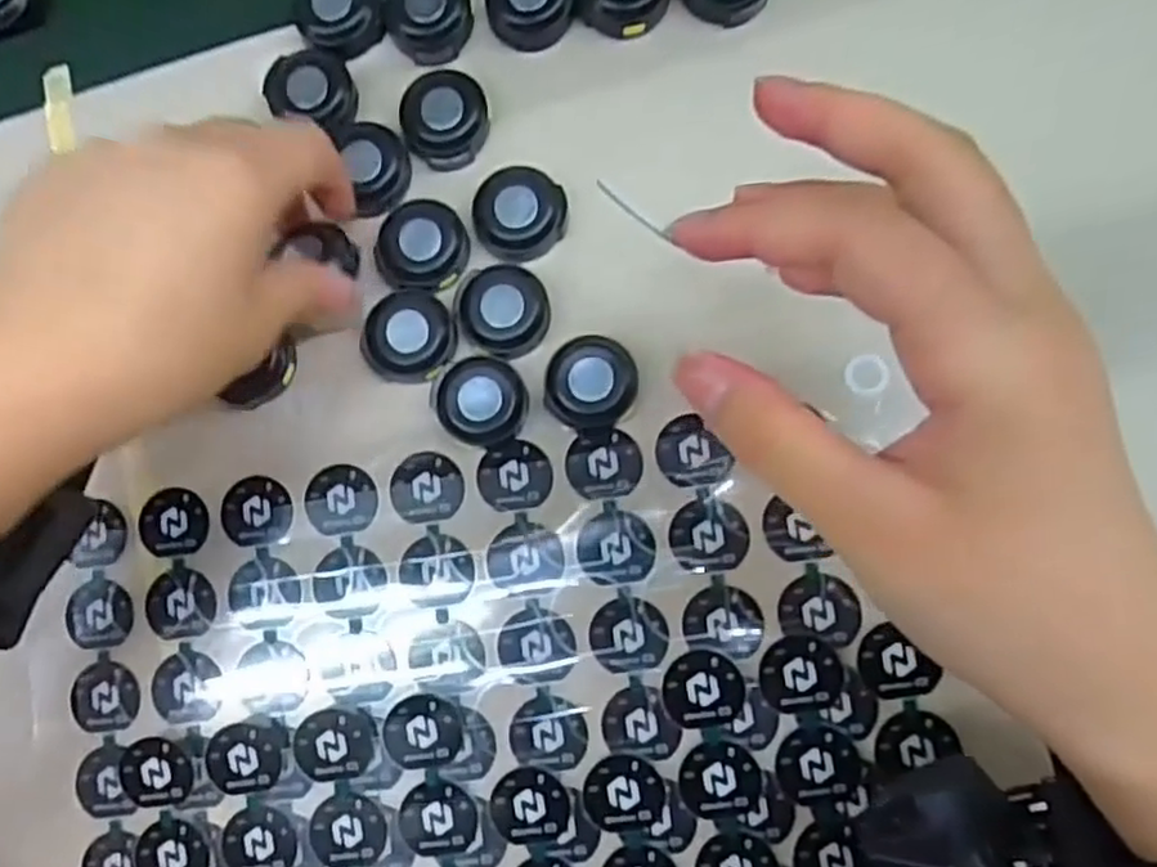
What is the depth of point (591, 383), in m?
0.265
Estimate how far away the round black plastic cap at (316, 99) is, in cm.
28.9
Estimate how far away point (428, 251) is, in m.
0.276
